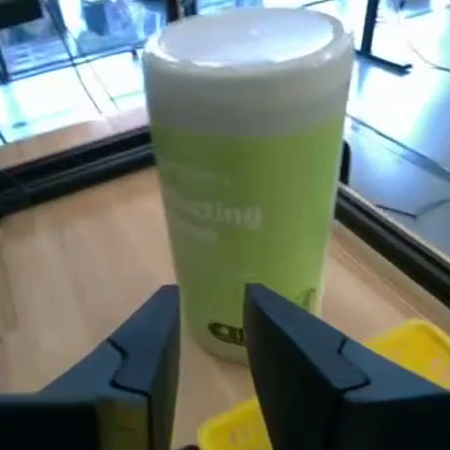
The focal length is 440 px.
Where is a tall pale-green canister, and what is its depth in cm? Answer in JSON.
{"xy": [249, 172], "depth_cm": 20.4}
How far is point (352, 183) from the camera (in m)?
1.934
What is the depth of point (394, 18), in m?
3.397
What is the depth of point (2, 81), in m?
3.192
